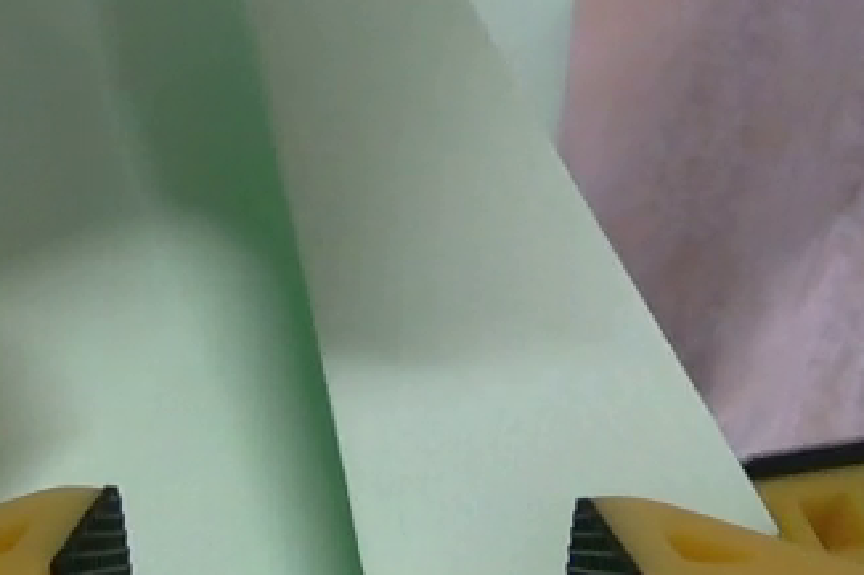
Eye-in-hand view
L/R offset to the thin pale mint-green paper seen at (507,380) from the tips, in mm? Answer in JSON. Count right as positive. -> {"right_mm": 17}
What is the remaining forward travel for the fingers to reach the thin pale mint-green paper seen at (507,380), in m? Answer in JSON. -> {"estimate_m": 0.02}
